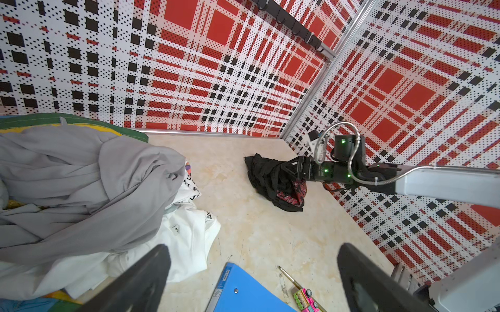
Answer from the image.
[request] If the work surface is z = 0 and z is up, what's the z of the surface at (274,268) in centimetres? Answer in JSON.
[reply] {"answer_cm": 0.0}
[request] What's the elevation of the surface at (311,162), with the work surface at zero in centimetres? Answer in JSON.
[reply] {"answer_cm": 19.1}
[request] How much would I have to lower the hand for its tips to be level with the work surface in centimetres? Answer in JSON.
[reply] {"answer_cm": 30.6}
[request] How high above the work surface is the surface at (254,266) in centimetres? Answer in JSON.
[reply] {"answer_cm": 0.0}
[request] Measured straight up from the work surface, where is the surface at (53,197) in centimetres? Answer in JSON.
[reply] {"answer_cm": 8.6}
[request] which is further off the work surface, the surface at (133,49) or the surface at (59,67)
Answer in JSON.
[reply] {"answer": "surface at (133,49)"}
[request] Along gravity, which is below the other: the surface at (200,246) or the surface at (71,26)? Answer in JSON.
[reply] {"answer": "surface at (200,246)"}
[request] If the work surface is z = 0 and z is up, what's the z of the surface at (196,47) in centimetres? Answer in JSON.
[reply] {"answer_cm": 26.4}
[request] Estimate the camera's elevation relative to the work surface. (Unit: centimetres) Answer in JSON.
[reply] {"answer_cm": 39.3}
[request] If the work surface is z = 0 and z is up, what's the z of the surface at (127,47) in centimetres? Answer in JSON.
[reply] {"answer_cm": 20.7}
